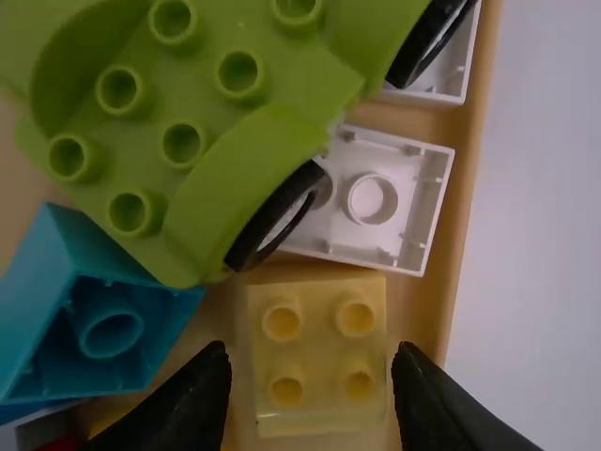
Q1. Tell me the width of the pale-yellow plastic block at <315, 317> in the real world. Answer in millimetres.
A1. 31 mm

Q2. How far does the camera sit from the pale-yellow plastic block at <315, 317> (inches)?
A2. 3.3 in

